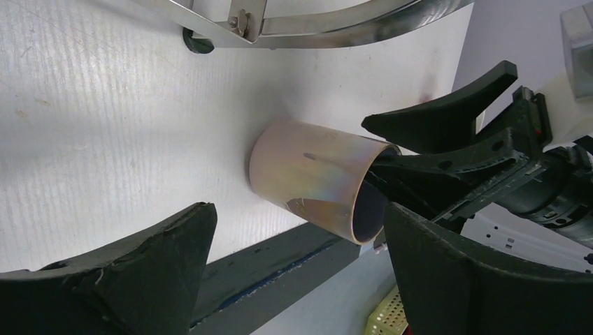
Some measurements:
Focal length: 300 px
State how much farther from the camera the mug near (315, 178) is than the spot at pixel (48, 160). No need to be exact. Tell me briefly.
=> 68 mm farther.
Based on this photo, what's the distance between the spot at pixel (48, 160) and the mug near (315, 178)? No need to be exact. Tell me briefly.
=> Close to 165 mm.
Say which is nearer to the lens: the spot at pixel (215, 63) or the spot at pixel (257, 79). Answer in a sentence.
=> The spot at pixel (215, 63) is closer.
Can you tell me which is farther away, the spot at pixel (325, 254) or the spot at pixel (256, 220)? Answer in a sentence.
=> I think the spot at pixel (325, 254).
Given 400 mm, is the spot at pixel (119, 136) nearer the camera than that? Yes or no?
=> yes
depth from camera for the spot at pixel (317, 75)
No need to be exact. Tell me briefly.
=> Around 322 mm.
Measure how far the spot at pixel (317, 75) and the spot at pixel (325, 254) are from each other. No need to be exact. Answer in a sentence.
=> It's about 263 mm.
